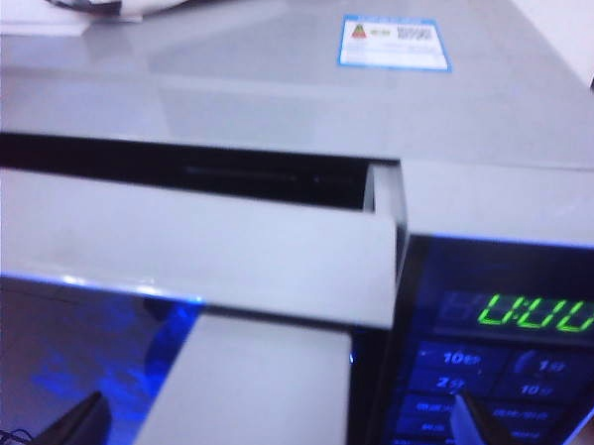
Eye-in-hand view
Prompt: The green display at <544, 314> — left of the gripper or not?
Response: no

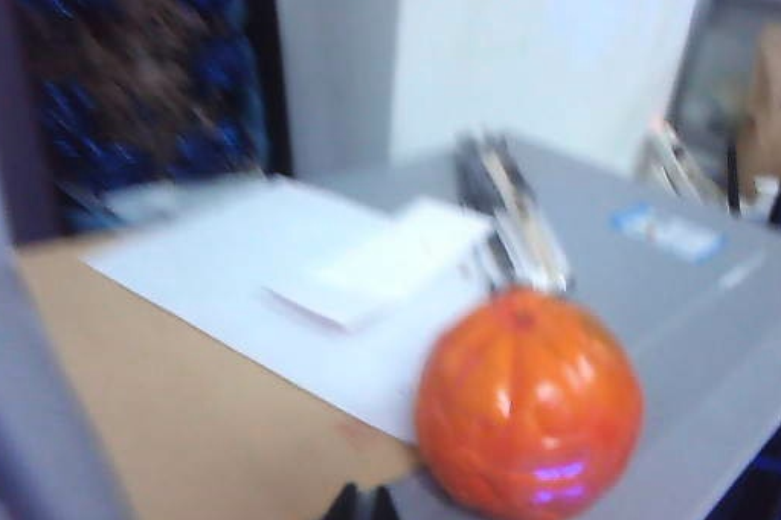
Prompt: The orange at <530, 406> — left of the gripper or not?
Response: no

